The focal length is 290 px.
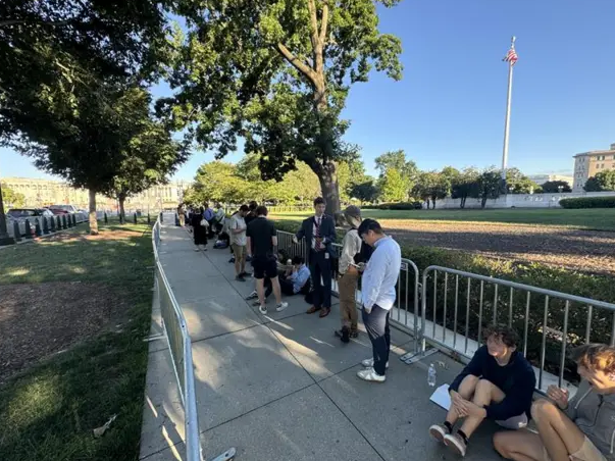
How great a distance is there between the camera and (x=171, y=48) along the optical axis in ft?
29.2

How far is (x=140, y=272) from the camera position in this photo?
8293mm

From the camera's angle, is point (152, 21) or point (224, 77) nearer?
point (152, 21)

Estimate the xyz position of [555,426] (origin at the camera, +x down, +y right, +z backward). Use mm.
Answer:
(1238, 1563, -1855)

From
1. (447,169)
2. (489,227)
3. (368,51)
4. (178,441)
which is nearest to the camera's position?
(178,441)

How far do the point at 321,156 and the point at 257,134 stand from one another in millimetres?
2783

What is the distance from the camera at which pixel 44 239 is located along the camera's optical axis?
16.1 meters

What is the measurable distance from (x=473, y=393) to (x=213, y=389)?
2429mm

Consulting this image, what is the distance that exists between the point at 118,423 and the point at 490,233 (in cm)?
1378

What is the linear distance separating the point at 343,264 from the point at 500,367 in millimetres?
2037

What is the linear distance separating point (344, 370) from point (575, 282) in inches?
108

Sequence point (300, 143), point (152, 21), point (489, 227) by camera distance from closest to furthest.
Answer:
1. point (152, 21)
2. point (300, 143)
3. point (489, 227)

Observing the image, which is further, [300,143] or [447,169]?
[447,169]

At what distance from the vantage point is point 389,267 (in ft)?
9.25

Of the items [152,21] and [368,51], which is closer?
[152,21]

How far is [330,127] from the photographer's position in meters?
9.72

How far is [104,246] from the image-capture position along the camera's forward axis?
1310cm

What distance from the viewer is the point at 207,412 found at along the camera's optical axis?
2.70 m

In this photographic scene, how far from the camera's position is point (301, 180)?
5487cm

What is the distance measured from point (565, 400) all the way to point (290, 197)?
49.9 m

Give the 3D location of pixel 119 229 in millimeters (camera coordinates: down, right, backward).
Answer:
(-36, -13297, -20743)

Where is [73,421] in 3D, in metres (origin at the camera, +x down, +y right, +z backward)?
(1.77, -2.16, -2.72)

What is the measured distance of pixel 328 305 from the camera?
15.8ft
